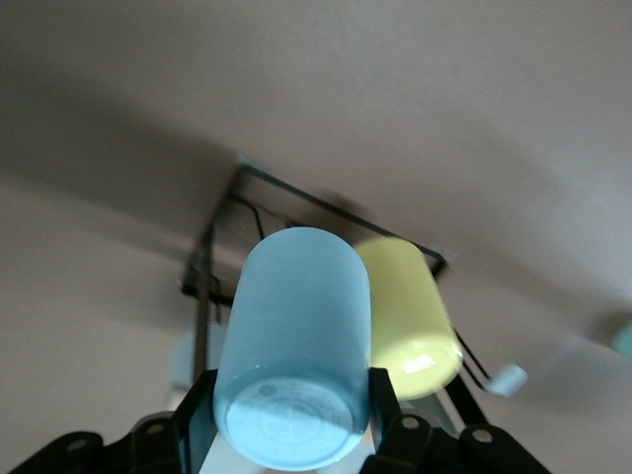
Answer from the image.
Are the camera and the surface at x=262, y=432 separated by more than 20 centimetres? no
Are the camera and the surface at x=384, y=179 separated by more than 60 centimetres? no
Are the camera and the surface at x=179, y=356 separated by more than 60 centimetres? no
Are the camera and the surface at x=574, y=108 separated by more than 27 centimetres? yes
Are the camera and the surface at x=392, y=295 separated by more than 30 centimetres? no
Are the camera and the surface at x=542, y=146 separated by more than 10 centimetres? yes
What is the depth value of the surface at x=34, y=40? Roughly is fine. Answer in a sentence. The range from the camera to the surface at x=34, y=40 is 24 centimetres.
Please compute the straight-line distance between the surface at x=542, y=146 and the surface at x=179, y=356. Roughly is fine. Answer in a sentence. In the real scene, the surface at x=542, y=146 and the surface at x=179, y=356 are separated by 36 centimetres, point to point.
